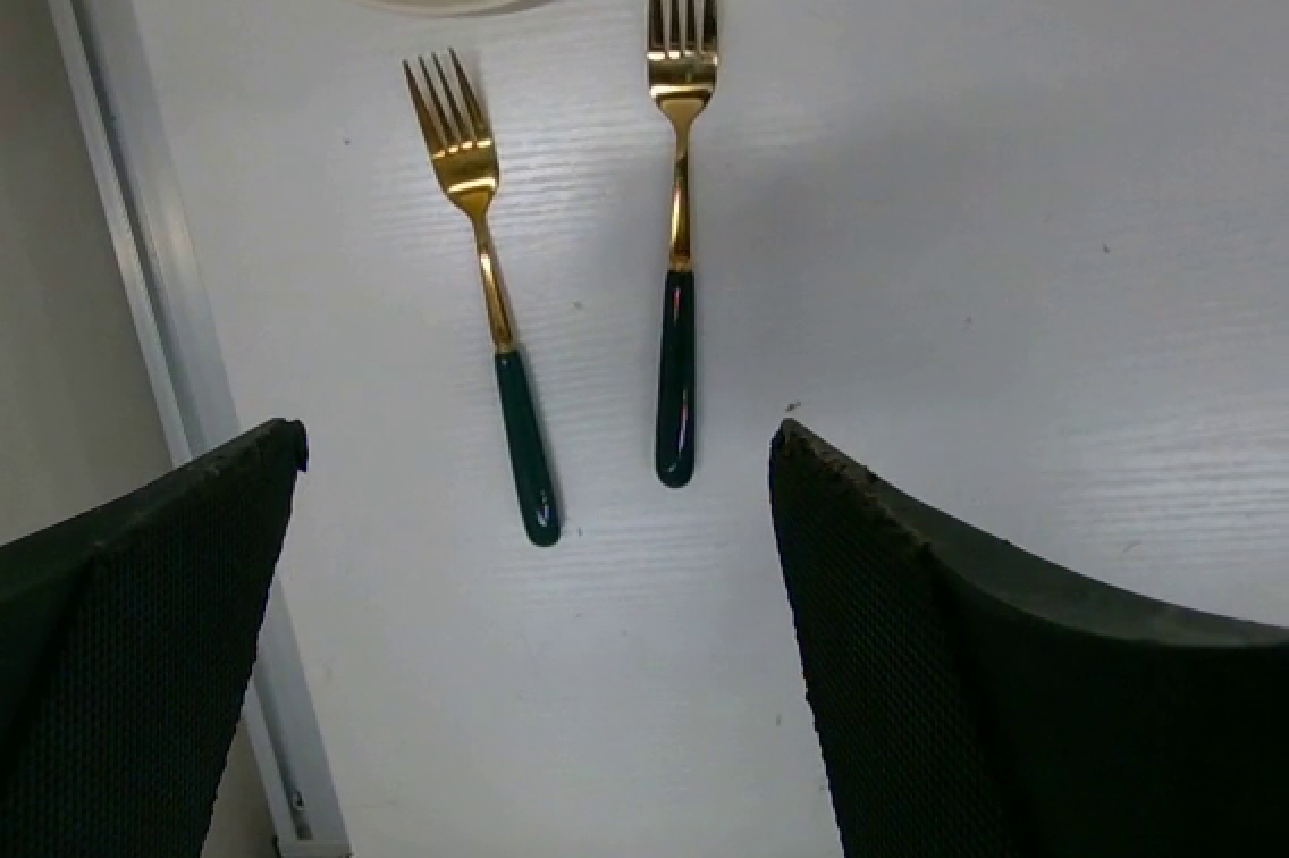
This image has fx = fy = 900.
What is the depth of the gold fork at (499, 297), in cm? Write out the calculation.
True size ≈ 18.1 cm
Endpoints: (436, 58), (559, 523)
Size in pixels = √((559 - 436)² + (523 - 58)²) = 481 px
Distance = focal length × true size / size in pixels = 900 × 18.1 / 481 = 33.9 cm
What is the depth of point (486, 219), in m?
0.333
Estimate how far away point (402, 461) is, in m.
0.362
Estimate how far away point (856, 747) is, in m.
0.106
